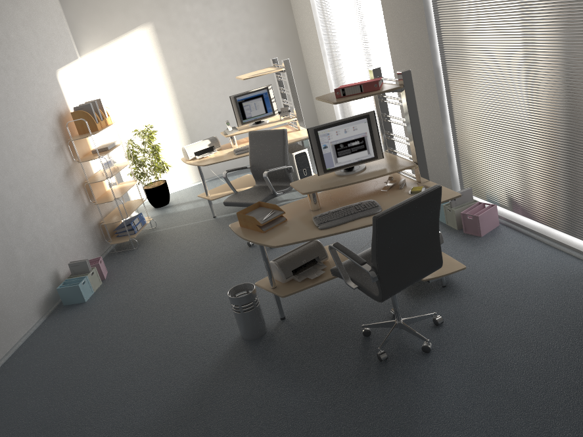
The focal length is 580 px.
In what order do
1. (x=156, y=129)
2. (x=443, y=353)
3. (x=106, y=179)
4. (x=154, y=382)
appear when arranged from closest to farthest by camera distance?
(x=443, y=353) < (x=154, y=382) < (x=106, y=179) < (x=156, y=129)

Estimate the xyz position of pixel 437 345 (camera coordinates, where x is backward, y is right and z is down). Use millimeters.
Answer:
(-3705, 922, 806)

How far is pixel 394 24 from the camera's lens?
5.68m

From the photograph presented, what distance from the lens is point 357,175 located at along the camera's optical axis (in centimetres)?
435

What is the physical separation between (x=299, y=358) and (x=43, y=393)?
196cm

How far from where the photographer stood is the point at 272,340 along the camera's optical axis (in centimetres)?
423

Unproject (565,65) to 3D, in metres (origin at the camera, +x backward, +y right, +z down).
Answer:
(-3.85, 1.81, -1.01)

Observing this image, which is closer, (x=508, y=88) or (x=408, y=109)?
(x=408, y=109)

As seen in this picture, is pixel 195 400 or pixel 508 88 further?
pixel 508 88

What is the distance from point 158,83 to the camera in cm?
801

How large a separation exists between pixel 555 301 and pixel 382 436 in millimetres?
1557

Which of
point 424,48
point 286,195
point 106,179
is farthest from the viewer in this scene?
point 286,195

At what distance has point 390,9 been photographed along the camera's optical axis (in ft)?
18.5

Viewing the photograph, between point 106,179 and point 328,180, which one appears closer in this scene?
point 328,180

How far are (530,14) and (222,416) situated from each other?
3.35 metres

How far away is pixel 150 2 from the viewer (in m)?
7.69

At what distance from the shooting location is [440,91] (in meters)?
5.35

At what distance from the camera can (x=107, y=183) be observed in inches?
273

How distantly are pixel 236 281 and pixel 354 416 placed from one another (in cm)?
220

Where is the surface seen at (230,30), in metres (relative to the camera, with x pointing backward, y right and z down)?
(-8.11, -0.86, -2.63)

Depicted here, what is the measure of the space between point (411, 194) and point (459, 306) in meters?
0.84

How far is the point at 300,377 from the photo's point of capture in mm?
3751

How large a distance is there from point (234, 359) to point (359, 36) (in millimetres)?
4184
